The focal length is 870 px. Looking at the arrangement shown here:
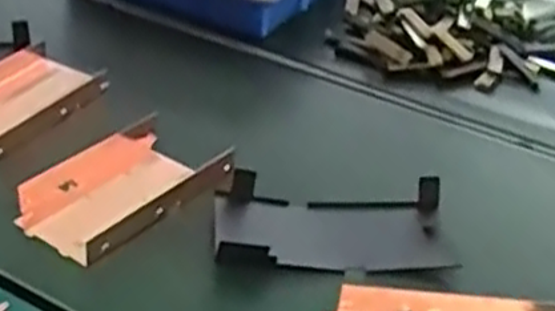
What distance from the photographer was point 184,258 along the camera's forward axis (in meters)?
0.667

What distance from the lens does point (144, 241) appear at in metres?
0.640

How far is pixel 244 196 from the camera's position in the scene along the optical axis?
0.670m

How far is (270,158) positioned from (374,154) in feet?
0.455

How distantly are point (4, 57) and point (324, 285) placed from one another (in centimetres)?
36.0

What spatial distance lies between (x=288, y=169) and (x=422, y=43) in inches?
8.75

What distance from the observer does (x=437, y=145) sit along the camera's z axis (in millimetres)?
1080

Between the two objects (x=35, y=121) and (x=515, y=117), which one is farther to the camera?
(x=515, y=117)

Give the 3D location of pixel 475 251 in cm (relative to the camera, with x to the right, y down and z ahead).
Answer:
(14.6, 7.1, 64.9)

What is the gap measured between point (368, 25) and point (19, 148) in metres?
0.385

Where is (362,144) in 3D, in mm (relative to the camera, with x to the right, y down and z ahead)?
(100, -13, 1036)

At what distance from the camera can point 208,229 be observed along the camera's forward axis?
0.668 meters

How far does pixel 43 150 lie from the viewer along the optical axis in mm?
745

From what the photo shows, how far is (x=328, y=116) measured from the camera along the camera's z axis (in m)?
0.993

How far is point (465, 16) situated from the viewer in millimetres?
913

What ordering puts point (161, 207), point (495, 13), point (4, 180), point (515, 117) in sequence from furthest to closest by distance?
point (495, 13)
point (515, 117)
point (4, 180)
point (161, 207)

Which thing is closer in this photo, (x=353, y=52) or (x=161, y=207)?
(x=161, y=207)

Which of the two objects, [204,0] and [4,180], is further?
[204,0]

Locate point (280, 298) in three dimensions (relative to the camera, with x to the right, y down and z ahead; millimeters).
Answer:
(2, 102, 613)

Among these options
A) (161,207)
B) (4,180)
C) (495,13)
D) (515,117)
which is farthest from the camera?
(495,13)

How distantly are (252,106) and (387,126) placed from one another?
7.42 inches

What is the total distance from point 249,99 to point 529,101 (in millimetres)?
280

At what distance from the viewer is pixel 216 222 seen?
26.33 inches
